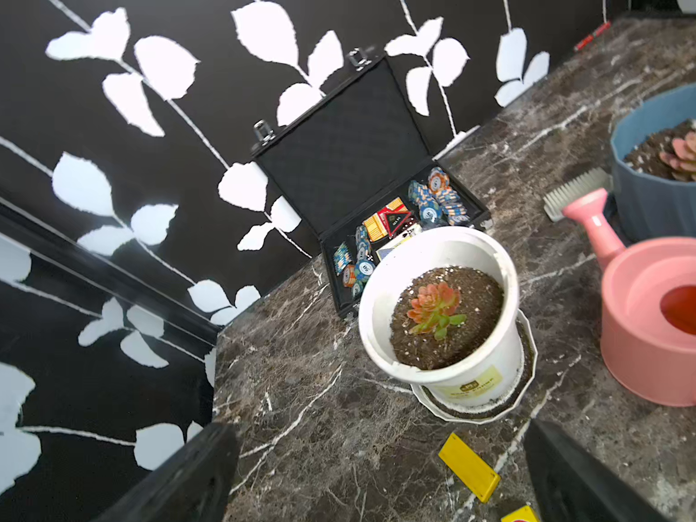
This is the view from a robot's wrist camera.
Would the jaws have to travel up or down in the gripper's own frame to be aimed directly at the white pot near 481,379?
down

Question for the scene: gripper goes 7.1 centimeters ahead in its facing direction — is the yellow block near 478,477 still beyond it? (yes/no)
Yes.

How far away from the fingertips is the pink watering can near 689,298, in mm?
262

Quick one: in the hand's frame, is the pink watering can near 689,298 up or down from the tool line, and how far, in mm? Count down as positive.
+34

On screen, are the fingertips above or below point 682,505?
Above.

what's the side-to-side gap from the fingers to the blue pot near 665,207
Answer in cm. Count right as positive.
+27.0

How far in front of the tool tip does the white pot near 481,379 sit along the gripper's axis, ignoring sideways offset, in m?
0.154

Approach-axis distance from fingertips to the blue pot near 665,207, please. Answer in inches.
8.4

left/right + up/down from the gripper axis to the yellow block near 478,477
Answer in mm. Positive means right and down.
+101, +234

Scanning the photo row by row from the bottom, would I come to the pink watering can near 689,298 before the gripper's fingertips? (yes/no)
No.

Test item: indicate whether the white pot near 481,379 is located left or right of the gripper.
right

